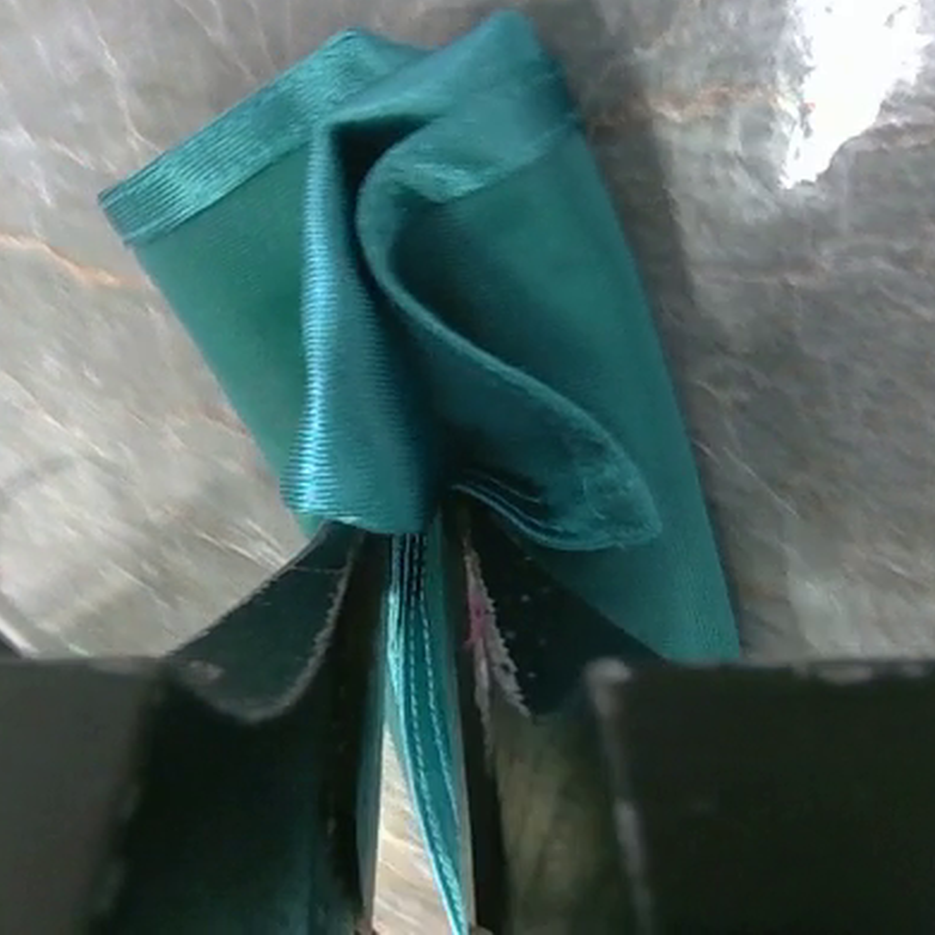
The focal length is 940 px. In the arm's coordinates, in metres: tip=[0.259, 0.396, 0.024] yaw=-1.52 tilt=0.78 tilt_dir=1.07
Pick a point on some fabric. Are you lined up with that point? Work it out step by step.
Fabric: at (388, 252)
Going straight down, the gripper lands at: (459, 464)
Error right in the image ≈ 0.010 m (measured parallel to the ground, though from here the point appears left of the landing spot)
Error up in the image ≈ 0.049 m
Image right, in the arm's axes = (cos(yaw), sin(yaw)) = (cos(-1.52), sin(-1.52)) = (0.051, -0.999)
Image up, in the arm's axes = (-sin(yaw), cos(yaw)) = (0.999, 0.051)
Move = error right · image right + error up · image up = 0.010 · (0.051, -0.999) + 0.049 · (0.999, 0.051) = (0.049, -0.007) m
New position = tip + move = (0.259, 0.396) + (0.049, -0.007) = (0.308, 0.389) m
Distance to move = √(0.049² + (-0.007)²) = 0.049 m
Lined up (within 0.02 m)? 0.049 ≥ 0.02, so no
